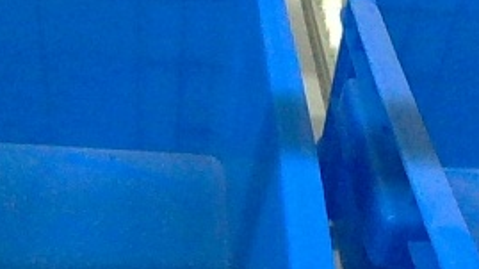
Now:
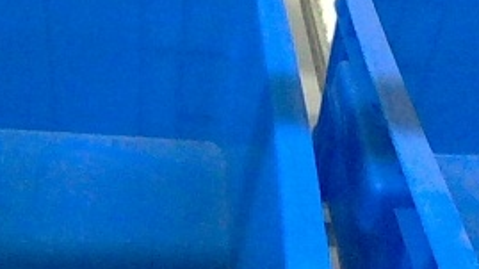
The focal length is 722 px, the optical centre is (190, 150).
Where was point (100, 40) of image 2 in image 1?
[96, 52]
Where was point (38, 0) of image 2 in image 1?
[31, 11]
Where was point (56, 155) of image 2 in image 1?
[50, 171]
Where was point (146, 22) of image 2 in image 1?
[144, 33]
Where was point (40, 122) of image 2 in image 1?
[33, 135]
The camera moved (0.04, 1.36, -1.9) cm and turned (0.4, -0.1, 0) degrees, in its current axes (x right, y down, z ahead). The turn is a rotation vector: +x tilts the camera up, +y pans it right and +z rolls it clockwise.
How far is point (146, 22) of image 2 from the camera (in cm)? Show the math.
In image 1: (144, 33)
Lens distortion: small
Corrected for the turn = (144, 33) rotated by (-0.4, 0.1, 0) degrees = (145, 38)
Disparity in y = 38 − 22 = 16 px
Pixels from centre = 38 − 150 = -112 px
Depth = (focal length × move down − pixels from centre × move ahead) ÷ disparity = (722 × 1.36 − (-112) × (-1.9)) ÷ 16 = (981.92 − 212.8) ÷ 16 = 769.12 ÷ 16 = 48.1 cm
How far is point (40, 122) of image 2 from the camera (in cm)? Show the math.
In image 1: (33, 135)
Lens distortion: small
Corrected for the turn = (33, 135) rotated by (-0.4, 0.1, 0) degrees = (34, 140)
Disparity in y = 140 − 122 = 18 px
Pixels from centre = 140 − 150 = -10 px
Depth = (focal length × move down − pixels from centre × move ahead) ÷ disparity = (722 × 1.36 − (-10) × (-1.9)) ÷ 18 = (981.92 − 19) ÷ 18 = 962.92 ÷ 18 = 53.5 cm
